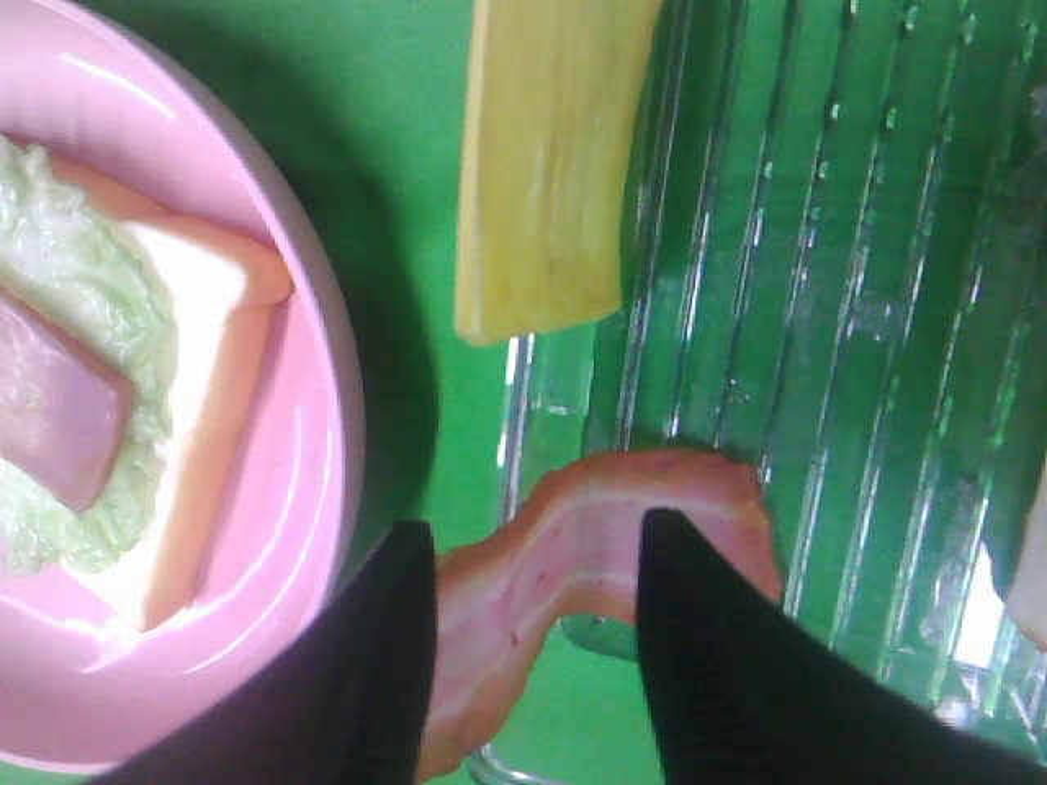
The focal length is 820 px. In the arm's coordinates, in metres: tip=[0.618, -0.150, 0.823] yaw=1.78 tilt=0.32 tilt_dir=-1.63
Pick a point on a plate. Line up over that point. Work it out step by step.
Plate: pixel (92, 690)
Spot straight below the gripper: (620, 406)
Gap right in the picture ≈ -0.147 m
Gap up in the picture ≈ -0.098 m
Picture right, in the arm's axes = (cos(yaw), sin(yaw)) = (cos(1.78), sin(1.78)) = (-0.208, 0.978)
Picture up, in the arm's axes = (-sin(yaw), cos(yaw)) = (-0.978, -0.208)
Move = gap right × picture right + gap up × picture up = -0.147 × (-0.208, 0.978) + (-0.098) × (-0.978, -0.208) = (0.126, -0.123) m
New position = tip + move = (0.618, -0.150) + (0.126, -0.123) = (0.744, -0.273) m
Length of the move = √(0.126² + (-0.123)²) = 0.176 m
Already lined up (within 0.02 m)? 0.176 ≥ 0.02, so no
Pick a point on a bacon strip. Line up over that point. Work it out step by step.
Bacon strip: pixel (565, 556)
Spot straight below the gripper: (620, 406)
Gap right in the picture ≈ -0.007 m
Gap up in the picture ≈ -0.030 m
Picture right, in the arm's axes = (cos(yaw), sin(yaw)) = (cos(1.78), sin(1.78)) = (-0.208, 0.978)
Picture up, in the arm's axes = (-sin(yaw), cos(yaw)) = (-0.978, -0.208)
Move = gap right × picture right + gap up × picture up = -0.007 × (-0.208, 0.978) + (-0.030) × (-0.978, -0.208) = (0.031, -0.001) m
New position = tip + move = (0.618, -0.150) + (0.031, -0.001) = (0.649, -0.151) m
Length of the move = √(0.031² + (-0.001)²) = 0.031 m
Already lined up (within 0.02 m)? 0.031 ≥ 0.02, so no
